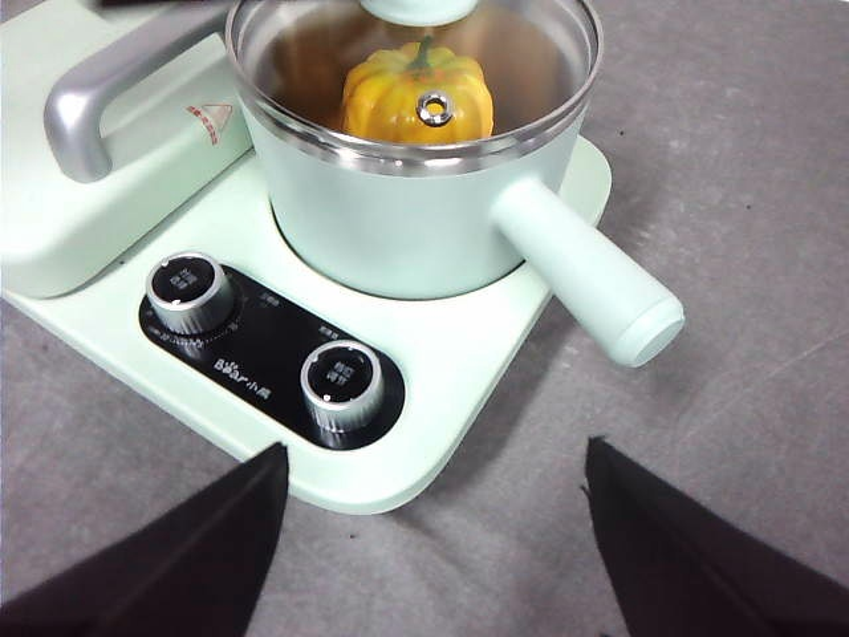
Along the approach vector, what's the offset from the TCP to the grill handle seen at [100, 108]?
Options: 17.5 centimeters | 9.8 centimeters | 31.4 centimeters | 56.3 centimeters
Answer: 17.5 centimeters
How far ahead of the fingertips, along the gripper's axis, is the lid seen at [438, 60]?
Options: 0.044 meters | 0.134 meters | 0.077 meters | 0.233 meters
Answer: 0.233 meters
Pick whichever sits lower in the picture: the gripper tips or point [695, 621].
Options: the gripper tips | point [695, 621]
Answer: point [695, 621]
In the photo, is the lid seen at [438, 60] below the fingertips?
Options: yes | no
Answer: no
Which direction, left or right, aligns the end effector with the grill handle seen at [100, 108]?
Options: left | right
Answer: left
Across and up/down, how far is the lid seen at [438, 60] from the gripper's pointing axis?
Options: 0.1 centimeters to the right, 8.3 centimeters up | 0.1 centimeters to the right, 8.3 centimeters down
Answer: 0.1 centimeters to the right, 8.3 centimeters up
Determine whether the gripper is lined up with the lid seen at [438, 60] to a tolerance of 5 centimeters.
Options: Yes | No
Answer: No
